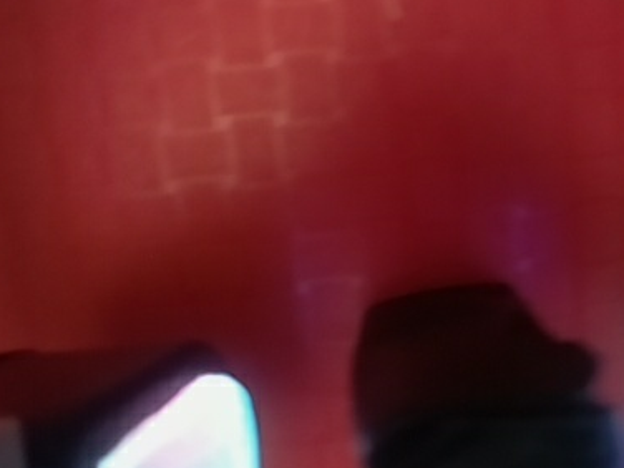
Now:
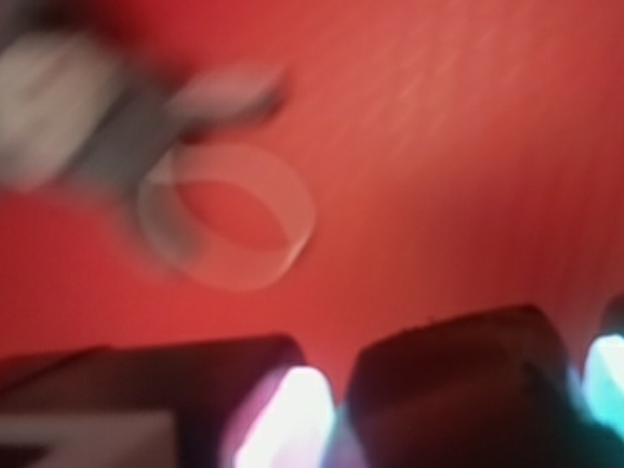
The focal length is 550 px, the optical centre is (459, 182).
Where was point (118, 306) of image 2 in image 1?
out of view
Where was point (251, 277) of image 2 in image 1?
out of view
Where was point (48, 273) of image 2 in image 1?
out of view
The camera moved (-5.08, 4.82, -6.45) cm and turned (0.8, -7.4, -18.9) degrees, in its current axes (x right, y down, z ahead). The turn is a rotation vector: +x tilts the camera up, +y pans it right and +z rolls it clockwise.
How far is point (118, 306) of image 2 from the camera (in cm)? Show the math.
In image 1: out of view, so can't triangulate
Depth: about 16.9 cm
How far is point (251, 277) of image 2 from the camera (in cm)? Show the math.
In image 1: out of view, so can't triangulate
Depth: about 16.4 cm
